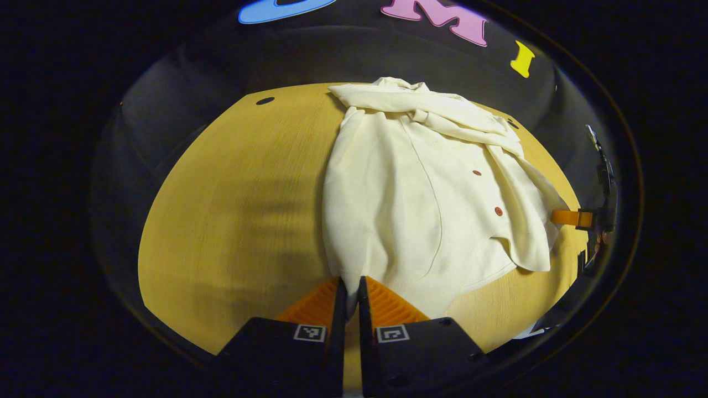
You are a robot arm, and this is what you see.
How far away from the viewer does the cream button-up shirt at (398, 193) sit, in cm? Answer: Close to 18.4 cm.
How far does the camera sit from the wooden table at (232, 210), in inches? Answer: Close to 7.5 in.
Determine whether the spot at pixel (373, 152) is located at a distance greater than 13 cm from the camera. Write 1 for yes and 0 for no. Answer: 1
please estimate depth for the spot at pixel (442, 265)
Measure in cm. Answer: The spot at pixel (442, 265) sits about 14.4 cm away.
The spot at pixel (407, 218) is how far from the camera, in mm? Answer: It's about 169 mm away.
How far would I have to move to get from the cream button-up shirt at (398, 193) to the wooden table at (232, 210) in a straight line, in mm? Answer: The distance is about 206 mm.
